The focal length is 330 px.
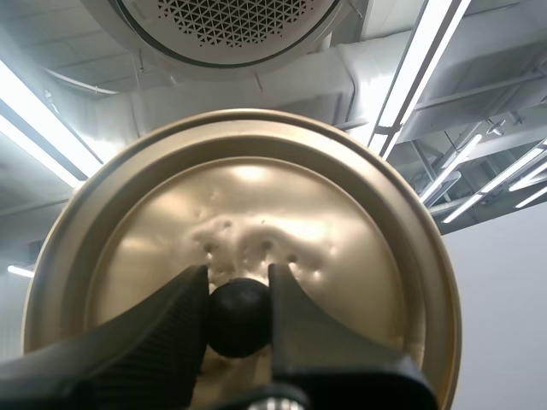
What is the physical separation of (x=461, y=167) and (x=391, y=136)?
115.77 inches

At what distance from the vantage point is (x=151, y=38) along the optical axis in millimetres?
1265

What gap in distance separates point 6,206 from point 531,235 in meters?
2.891

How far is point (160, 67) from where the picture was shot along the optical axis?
4.589 feet

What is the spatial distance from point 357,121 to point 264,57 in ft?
3.822

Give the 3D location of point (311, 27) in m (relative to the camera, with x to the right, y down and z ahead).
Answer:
(0.137, -0.756, 1.416)

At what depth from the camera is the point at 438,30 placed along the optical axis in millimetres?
1624

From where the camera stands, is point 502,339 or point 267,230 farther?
point 502,339

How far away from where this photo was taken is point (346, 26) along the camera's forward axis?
220.5cm

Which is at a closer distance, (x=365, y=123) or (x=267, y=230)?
(x=267, y=230)

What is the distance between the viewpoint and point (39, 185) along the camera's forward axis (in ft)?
7.189

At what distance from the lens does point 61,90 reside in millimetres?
2071

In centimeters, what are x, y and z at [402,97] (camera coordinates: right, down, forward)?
(77.9, -67.2, 209.0)

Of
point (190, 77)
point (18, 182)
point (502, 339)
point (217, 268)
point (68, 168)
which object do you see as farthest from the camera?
point (18, 182)

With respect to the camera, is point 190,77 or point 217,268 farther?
point 190,77

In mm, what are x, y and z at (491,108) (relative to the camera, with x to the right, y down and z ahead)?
(1878, -847, 2926)

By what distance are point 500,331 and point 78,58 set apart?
2849mm

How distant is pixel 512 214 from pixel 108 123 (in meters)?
2.137

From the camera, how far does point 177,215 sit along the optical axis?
0.152m

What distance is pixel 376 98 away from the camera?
229.0 cm

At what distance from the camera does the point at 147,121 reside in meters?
2.055

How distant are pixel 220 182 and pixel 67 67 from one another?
9.383ft

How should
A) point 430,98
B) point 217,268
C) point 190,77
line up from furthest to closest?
point 430,98
point 190,77
point 217,268
